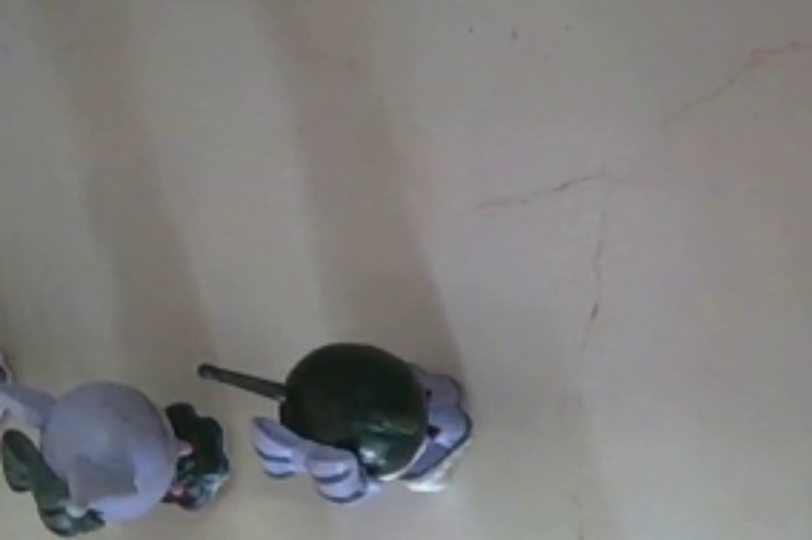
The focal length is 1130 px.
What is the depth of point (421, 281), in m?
0.307
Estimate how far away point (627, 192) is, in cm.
28.9
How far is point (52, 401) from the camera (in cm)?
29.0
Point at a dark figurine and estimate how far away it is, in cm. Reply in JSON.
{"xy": [112, 455], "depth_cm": 27.8}
